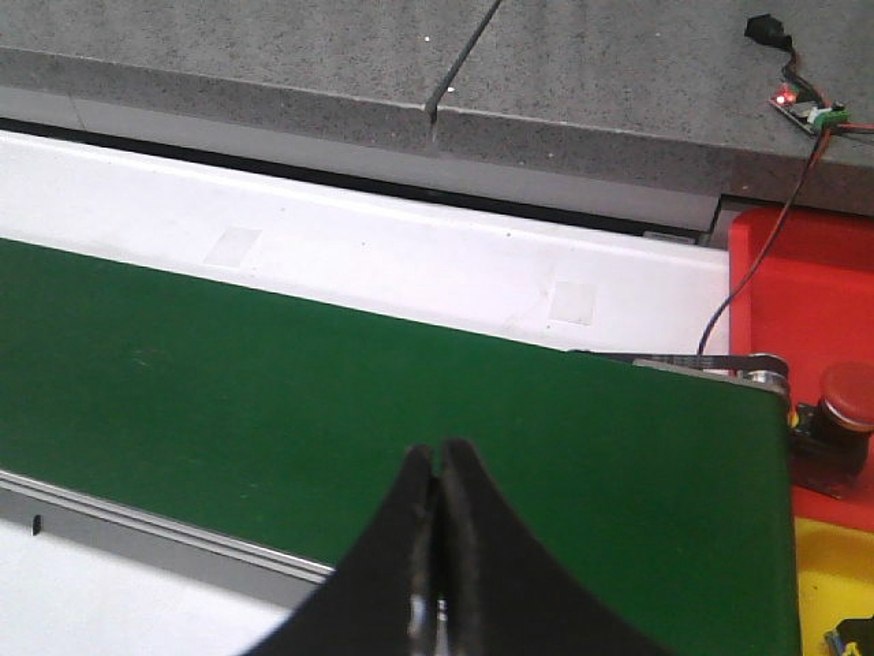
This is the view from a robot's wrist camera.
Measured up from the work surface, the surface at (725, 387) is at 7.3 cm.
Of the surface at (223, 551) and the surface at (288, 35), the surface at (288, 35) is higher.
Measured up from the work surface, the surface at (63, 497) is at 6.4 cm.
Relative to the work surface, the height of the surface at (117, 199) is 0.0 cm.
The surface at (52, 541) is 0.0 cm above the work surface.
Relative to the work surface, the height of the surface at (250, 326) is 7.1 cm.
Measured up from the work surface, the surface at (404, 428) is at 7.1 cm.
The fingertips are 25.2 cm off the work surface.
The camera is 35.9 cm above the work surface.
